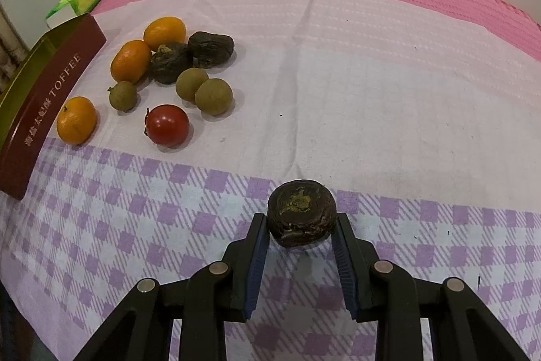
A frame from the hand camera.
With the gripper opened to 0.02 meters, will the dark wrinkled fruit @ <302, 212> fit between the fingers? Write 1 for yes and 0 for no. 0
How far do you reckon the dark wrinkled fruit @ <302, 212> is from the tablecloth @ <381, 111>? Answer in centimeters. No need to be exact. Around 9 centimeters, point to point.
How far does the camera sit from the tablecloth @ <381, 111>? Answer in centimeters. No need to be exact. Depth: 16 centimeters.
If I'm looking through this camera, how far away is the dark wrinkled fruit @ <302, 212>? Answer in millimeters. About 109 millimeters from the camera.
